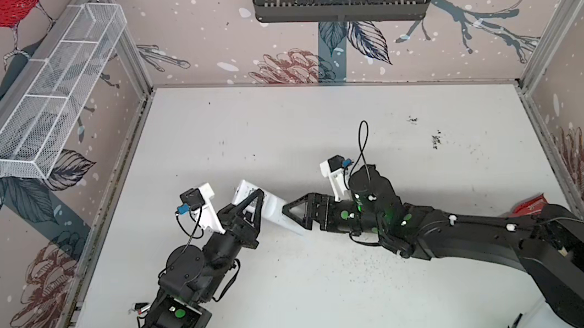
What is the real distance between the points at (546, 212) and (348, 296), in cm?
48.9
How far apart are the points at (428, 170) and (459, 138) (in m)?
0.144
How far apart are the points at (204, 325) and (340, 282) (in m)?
0.318
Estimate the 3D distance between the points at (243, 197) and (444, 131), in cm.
63.8
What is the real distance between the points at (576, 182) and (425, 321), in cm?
57.7
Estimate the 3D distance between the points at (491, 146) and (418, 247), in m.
0.571
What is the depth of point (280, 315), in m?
0.821
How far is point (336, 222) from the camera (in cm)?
74.6
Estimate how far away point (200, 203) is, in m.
0.680
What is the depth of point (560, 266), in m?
0.456
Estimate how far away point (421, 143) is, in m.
1.105
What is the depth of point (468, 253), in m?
0.574
